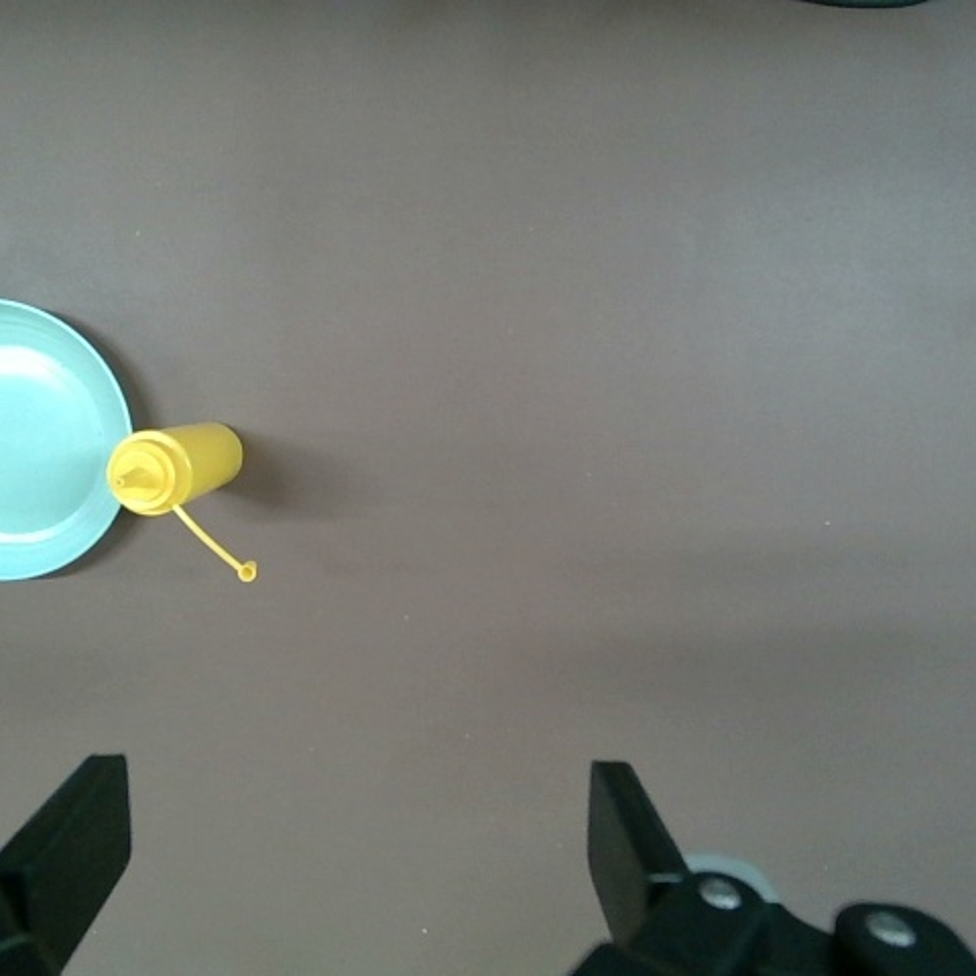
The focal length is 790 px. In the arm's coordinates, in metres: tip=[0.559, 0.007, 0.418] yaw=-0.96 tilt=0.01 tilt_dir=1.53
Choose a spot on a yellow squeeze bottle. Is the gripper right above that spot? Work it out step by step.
Yellow squeeze bottle: pixel (161, 468)
Where the gripper would land: (401, 509)
Offset right in the picture ≈ -0.127 m
Offset up in the picture ≈ 0.044 m
Picture right, in the arm's axes = (cos(yaw), sin(yaw)) = (cos(-0.96), sin(-0.96)) = (0.574, -0.819)
Picture up, in the arm's axes = (-sin(yaw), cos(yaw)) = (0.819, 0.574)
Move = offset right × picture right + offset up × picture up = -0.127 × (0.574, -0.819) + 0.044 × (0.819, 0.574) = (-0.037, 0.129) m
Goal = tip + move = (0.559, 0.007) + (-0.037, 0.129) = (0.522, 0.136) m
Length of the move = √((-0.037)² + 0.129²) = 0.134 m
Lined up (within 0.02 m)? 0.134 ≥ 0.02, so no
